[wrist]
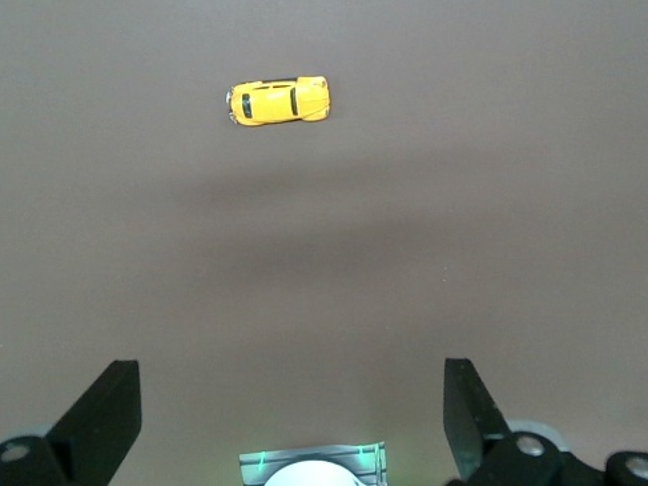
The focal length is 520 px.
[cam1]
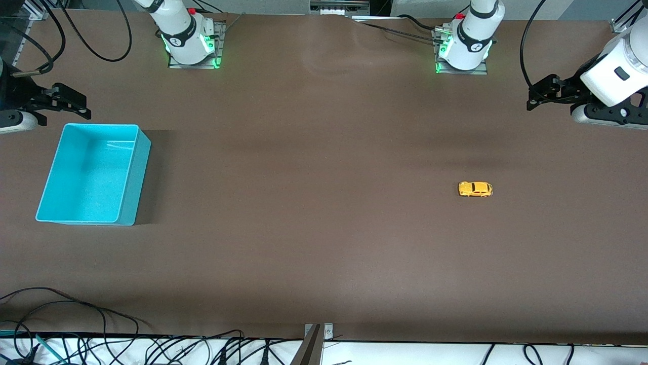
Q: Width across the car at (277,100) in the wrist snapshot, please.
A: 4.5 centimeters
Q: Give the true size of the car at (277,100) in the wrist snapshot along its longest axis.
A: 10.6 centimeters
